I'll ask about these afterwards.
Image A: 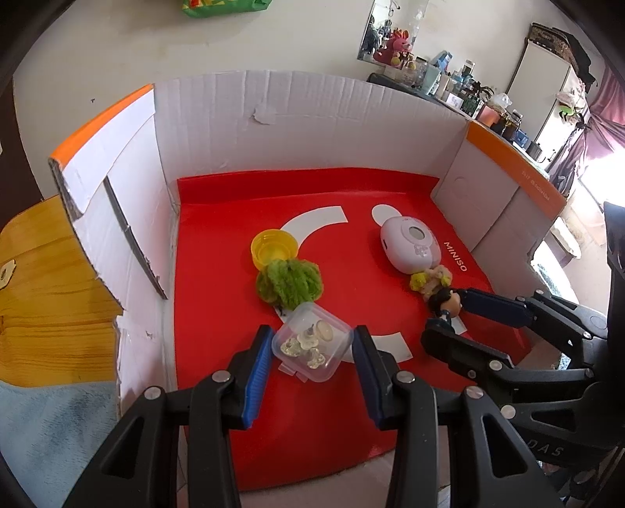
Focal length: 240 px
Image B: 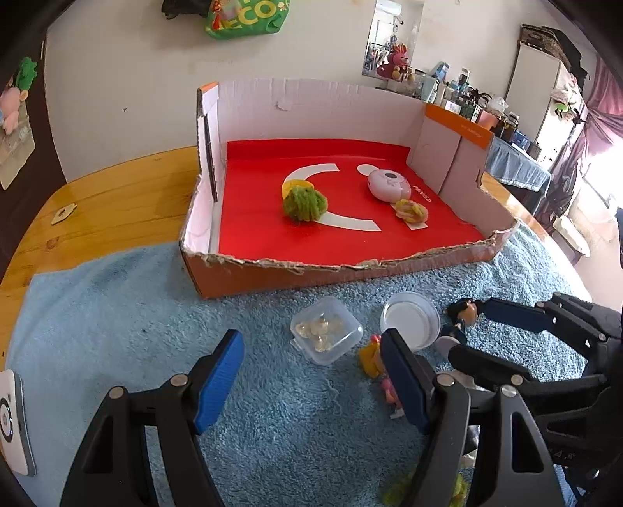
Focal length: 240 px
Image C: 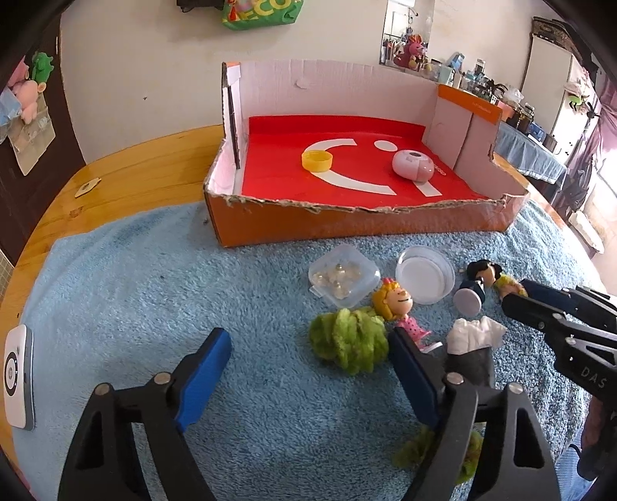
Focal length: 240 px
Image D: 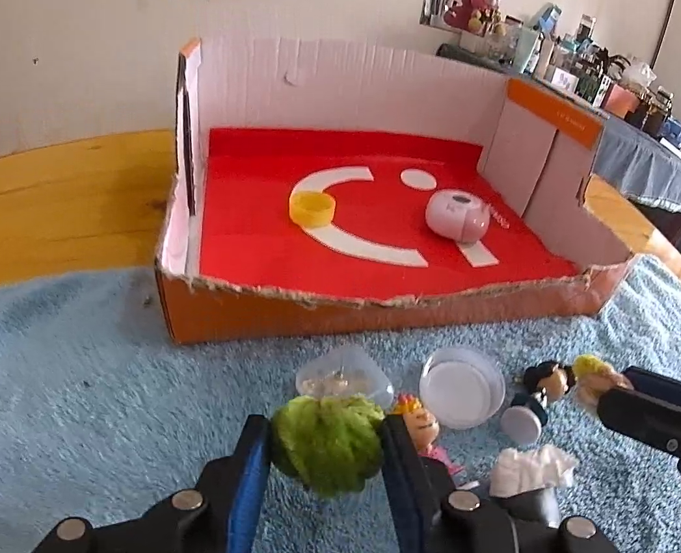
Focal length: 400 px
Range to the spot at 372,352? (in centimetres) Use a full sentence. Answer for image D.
The photo places the spot at 372,352 at a depth of 18.8 cm.
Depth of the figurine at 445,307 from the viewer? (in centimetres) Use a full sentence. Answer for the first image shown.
Looking through the camera, the figurine at 445,307 is about 14.3 cm away.
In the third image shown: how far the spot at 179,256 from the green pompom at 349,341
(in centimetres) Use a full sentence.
The direct distance between the spot at 179,256 and the green pompom at 349,341 works out to 12.6 cm.
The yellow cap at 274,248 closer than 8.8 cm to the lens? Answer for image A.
no
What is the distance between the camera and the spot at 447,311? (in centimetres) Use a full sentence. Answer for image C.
The estimated depth of the spot at 447,311 from the camera is 13.2 cm.
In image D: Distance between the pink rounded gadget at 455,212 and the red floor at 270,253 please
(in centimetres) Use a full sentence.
From the pink rounded gadget at 455,212 to the red floor at 270,253 it is 12.6 cm.
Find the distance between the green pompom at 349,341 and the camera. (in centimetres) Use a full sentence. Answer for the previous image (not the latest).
The distance between the lens and the green pompom at 349,341 is 9.9 cm.
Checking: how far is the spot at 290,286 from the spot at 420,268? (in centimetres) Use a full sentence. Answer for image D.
The actual distance between the spot at 290,286 and the spot at 420,268 is close to 8.1 cm.
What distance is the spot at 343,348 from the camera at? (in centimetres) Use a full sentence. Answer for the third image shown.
From the look of it, the spot at 343,348 is 9.8 cm from the camera.
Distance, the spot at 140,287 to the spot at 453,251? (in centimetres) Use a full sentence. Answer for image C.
The real-world distance between the spot at 140,287 and the spot at 453,251 is approximately 23.1 cm.
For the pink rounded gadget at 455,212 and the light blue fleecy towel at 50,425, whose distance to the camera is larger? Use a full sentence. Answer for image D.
Of the pink rounded gadget at 455,212 and the light blue fleecy towel at 50,425, the one with the larger depth is the pink rounded gadget.
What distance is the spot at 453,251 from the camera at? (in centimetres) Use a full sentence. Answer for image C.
The camera is separated from the spot at 453,251 by 16.0 cm.
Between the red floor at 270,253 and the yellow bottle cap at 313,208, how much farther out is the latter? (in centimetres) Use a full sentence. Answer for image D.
The difference in camera distance, the yellow bottle cap at 313,208 minus the red floor at 270,253, is 3.8 cm.
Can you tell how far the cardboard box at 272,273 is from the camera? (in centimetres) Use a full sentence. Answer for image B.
The photo places the cardboard box at 272,273 at a depth of 12.5 cm.
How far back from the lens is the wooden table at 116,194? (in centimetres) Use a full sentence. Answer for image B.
The wooden table at 116,194 appears at a camera distance of 22.6 cm.
